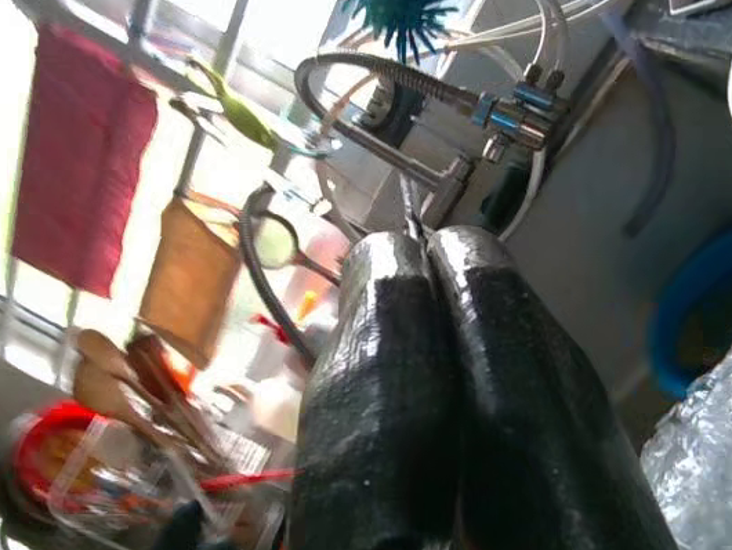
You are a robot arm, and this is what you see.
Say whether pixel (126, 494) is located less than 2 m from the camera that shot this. yes
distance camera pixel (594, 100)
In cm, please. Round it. approx. 49 cm
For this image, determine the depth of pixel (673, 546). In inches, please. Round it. approx. 2 in
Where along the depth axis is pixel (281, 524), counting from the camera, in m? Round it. approx. 0.85 m
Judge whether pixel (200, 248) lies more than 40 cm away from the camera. yes
